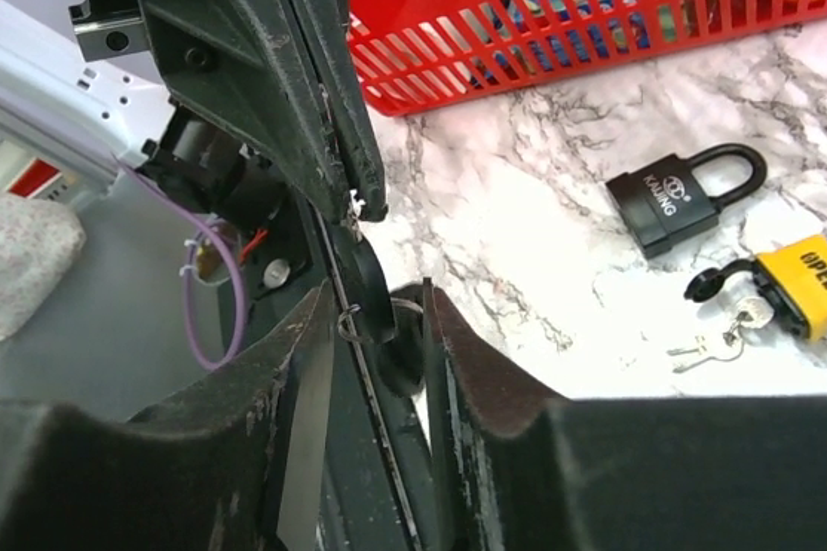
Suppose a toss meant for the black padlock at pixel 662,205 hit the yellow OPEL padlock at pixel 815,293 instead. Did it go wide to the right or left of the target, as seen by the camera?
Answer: Right
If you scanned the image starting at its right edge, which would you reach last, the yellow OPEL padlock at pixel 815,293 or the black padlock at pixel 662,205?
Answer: The black padlock
